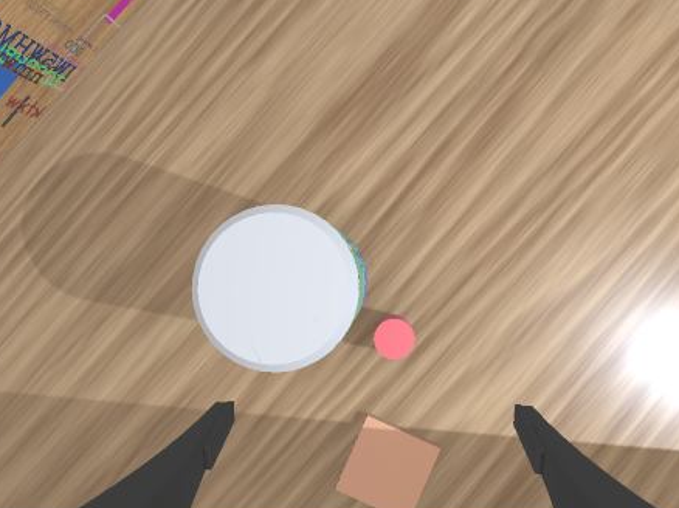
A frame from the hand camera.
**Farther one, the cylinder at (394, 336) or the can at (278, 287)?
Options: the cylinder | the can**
the cylinder

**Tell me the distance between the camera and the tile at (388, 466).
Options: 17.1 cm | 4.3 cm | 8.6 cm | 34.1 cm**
34.1 cm

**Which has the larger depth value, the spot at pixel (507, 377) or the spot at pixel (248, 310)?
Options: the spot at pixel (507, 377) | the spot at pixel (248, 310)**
the spot at pixel (507, 377)

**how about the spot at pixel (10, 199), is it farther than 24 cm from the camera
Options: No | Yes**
Yes

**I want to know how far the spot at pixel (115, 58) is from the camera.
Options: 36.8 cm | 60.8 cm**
36.8 cm

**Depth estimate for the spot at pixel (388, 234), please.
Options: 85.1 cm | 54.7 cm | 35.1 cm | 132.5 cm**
35.1 cm

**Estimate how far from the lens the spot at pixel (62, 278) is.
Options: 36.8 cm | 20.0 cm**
36.8 cm

